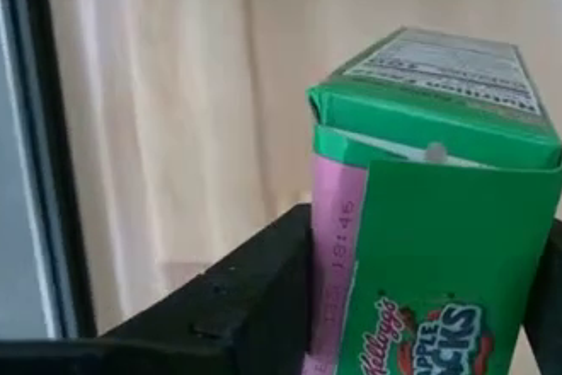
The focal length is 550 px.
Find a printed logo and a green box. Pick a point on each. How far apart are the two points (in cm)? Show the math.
Printed logo: at (445, 345), depth: about 8.6 cm
Green box: at (433, 126), depth: about 8.0 cm
Difference across the image: about 3.4 cm
Depth difference = 8.6 - 8.0 = 0.6 cm
Total distance = sqrt(difference across the image^2 + depth difference^2) = sqrt(3.4^2 + 0.6^2) = 3.5 cm
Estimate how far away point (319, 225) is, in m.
0.09
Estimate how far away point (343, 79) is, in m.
0.09
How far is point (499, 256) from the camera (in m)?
0.08
